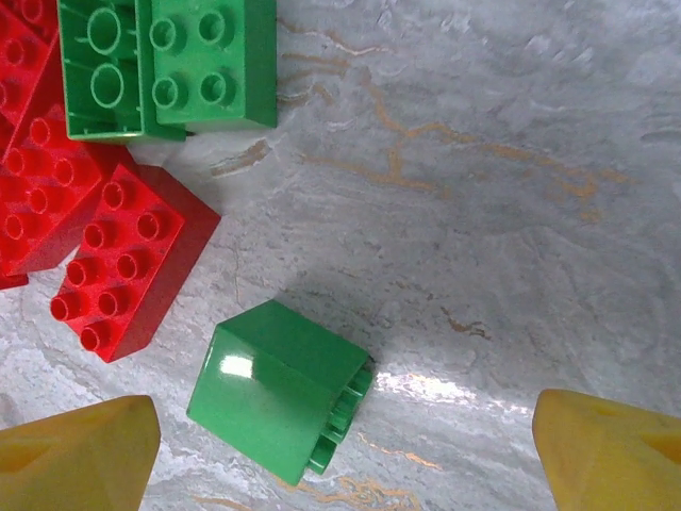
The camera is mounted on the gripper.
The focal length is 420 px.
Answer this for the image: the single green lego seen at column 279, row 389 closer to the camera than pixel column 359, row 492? yes
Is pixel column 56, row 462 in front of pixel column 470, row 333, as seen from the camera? yes
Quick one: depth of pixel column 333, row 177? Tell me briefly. Estimated at 5.1 inches.
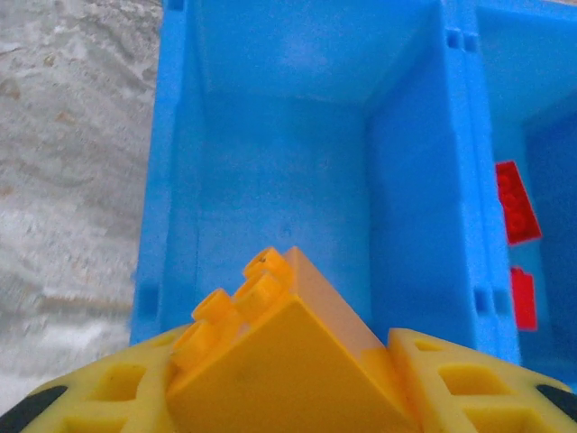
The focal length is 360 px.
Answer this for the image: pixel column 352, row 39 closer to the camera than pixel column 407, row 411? no
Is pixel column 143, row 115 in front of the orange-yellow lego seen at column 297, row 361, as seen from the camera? no
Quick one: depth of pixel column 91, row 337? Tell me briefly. Estimated at 8.9 inches.
